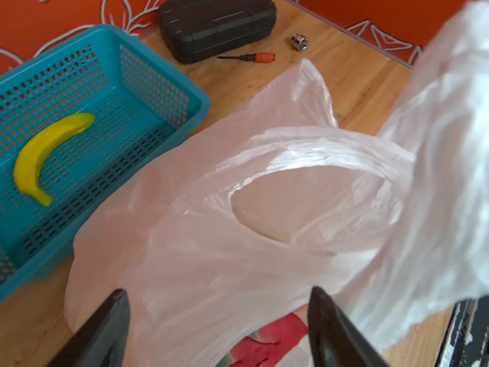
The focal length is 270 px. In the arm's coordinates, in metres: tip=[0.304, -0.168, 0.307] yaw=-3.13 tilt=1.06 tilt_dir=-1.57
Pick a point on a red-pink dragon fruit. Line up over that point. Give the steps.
Red-pink dragon fruit: pixel (259, 349)
Where the gripper would land: (209, 331)
Error right in the picture ≈ 0.049 m
Error up in the picture ≈ -0.017 m
Picture right, in the arm's axes = (cos(yaw), sin(yaw)) = (cos(-3.13), sin(-3.13)) = (-1.000, -0.012)
Picture up, in the arm's axes = (-sin(yaw), cos(yaw)) = (0.012, -1.000)
Move = error right · picture right + error up · picture up = 0.049 · (-1.000, -0.012) + (-0.017) · (0.012, -1.000) = (-0.049, 0.016) m
Goal = tip + move = (0.304, -0.168) + (-0.049, 0.016) = (0.255, -0.152) m
Length of the move = √((-0.049)² + 0.016²) = 0.052 m
Lined up to begin with (within 0.02 m)? 0.052 ≥ 0.02, so no
